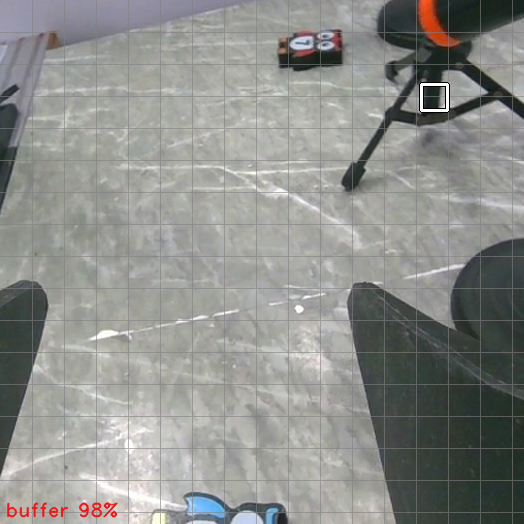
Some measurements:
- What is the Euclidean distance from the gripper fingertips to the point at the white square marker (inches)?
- I'd put it at 14.4 inches.
